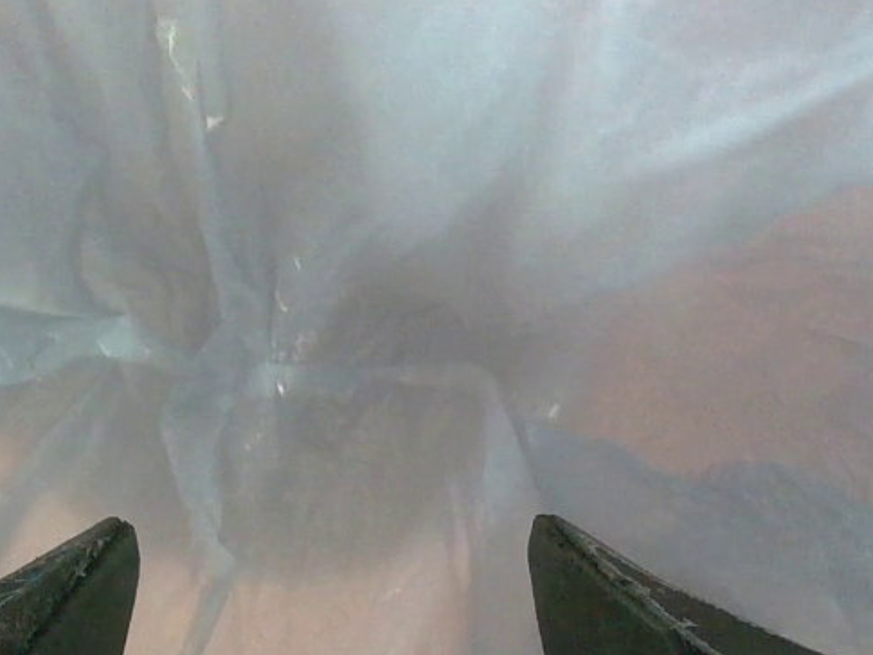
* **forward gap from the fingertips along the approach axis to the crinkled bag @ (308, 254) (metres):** 0.101
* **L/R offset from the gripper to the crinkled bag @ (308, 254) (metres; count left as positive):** 0.009
